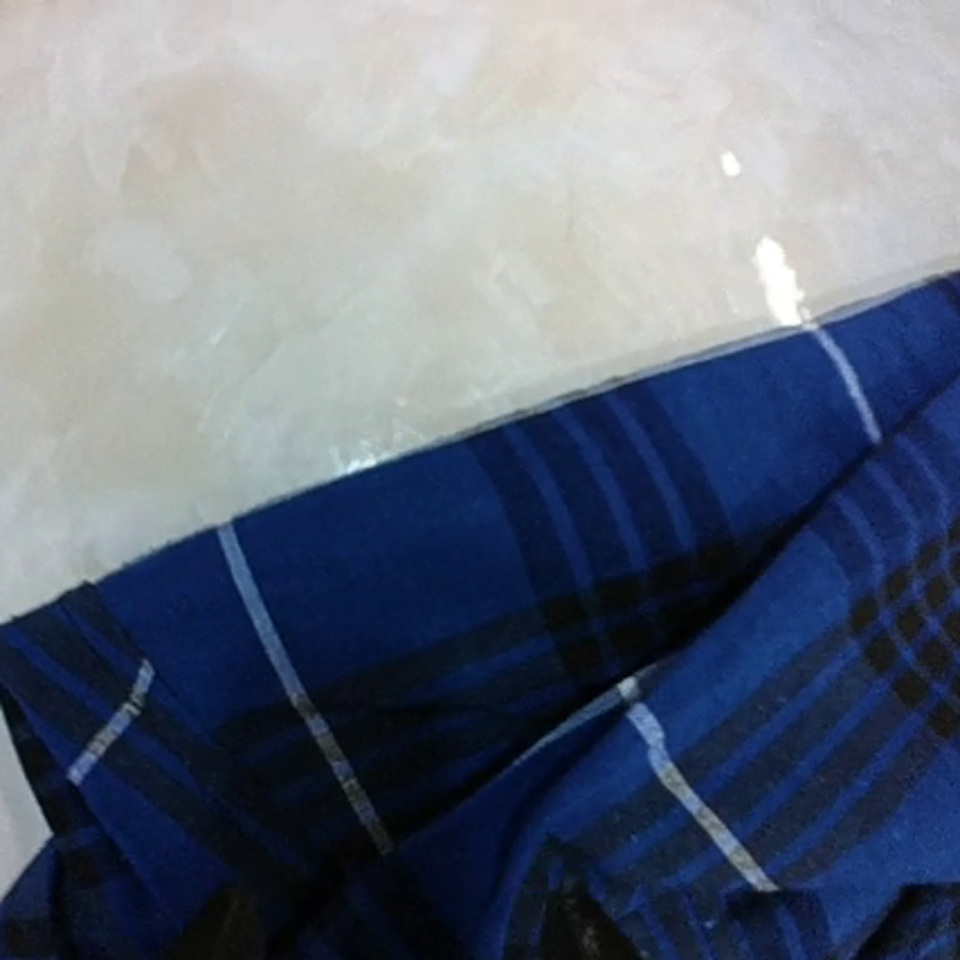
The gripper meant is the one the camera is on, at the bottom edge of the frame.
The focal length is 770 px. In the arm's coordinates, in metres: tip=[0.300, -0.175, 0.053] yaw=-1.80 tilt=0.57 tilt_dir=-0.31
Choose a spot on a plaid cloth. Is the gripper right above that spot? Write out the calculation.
Plaid cloth: pixel (736, 646)
Where the gripper would land: (395, 878)
Error right in the image ≈ 0.054 m
Error up in the image ≈ 0.036 m
Image right, in the arm's axes = (cos(yaw), sin(yaw)) = (cos(-1.80), sin(-1.80)) = (-0.227, -0.974)
Image up, in the arm's axes = (-sin(yaw), cos(yaw)) = (0.974, -0.227)
Move = error right × image right + error up × image up = 0.054 × (-0.227, -0.974) + 0.036 × (0.974, -0.227) = (0.023, -0.061) m
New position = tip + move = (0.300, -0.175) + (0.023, -0.061) = (0.323, -0.236) m
Distance to move = √(0.023² + (-0.061)²) = 0.065 m
Lined up (within 0.02 m)? 0.065 ≥ 0.02, so no
